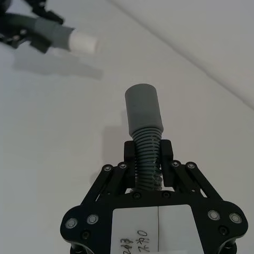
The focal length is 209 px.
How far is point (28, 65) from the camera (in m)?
0.304
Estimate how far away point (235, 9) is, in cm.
28.3
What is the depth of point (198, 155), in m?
0.269
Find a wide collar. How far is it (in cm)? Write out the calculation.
Position in the image: (144, 108)
Endpoints: (127, 111), (159, 107)
Span in pixels = sqrt((159 - 127)**2 + (111 - 107)**2) = 32 px
Physical span ~ 2.7 cm
Distance from the camera = focal length * physical span / span in pixels = 209 * 2.7 / 32 = 17.6 cm
